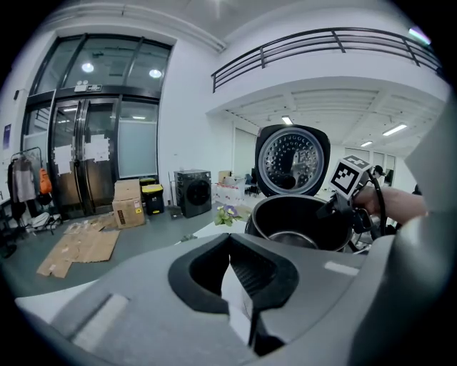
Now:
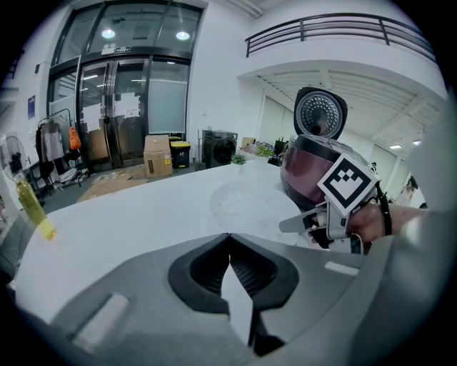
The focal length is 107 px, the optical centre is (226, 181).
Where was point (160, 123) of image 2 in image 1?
[130, 166]
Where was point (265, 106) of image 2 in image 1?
[237, 137]
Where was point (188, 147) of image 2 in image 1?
[161, 191]
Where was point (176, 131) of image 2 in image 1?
[148, 174]
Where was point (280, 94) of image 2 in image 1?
[249, 124]
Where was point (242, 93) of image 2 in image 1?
[212, 129]
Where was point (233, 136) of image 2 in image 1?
[206, 175]
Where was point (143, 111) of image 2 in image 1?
[113, 155]
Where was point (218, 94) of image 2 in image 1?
[188, 133]
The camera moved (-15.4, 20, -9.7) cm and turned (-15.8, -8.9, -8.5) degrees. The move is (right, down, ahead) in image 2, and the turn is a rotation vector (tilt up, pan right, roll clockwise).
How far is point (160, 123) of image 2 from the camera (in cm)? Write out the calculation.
Same point in image 1: (130, 166)
Lens distortion: too large to triangulate
Depth ≈ 210.7 cm
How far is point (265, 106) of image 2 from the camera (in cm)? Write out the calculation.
Same point in image 1: (237, 137)
Lens distortion: too large to triangulate
Depth ≈ 312.5 cm
